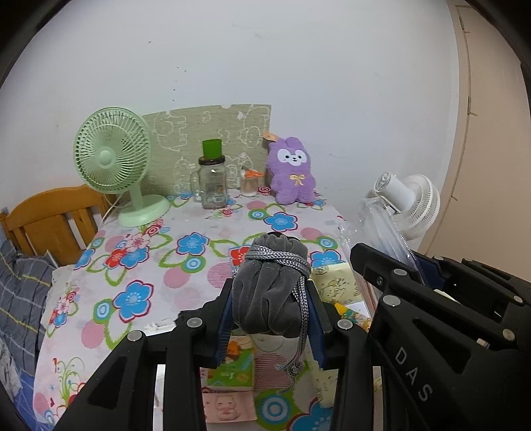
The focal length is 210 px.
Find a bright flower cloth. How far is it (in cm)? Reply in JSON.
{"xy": [135, 277], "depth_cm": 32.8}
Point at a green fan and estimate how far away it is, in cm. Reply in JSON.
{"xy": [113, 143], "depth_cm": 31.1}
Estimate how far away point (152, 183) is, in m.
0.598
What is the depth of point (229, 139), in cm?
58.8
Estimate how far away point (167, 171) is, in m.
0.593
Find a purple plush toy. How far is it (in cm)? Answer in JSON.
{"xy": [288, 159], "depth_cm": 56.7}
